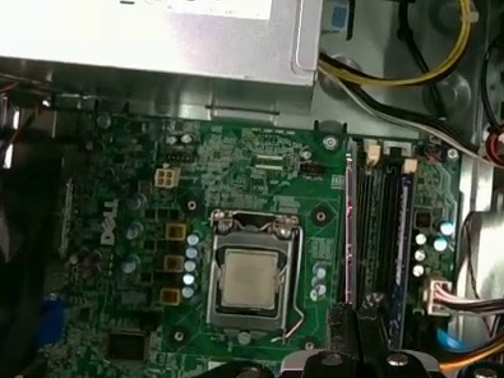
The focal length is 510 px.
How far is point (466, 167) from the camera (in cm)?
30.7
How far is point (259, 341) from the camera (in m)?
0.29
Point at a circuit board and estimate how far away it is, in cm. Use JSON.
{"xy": [199, 247], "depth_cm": 29.0}
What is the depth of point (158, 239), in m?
0.29
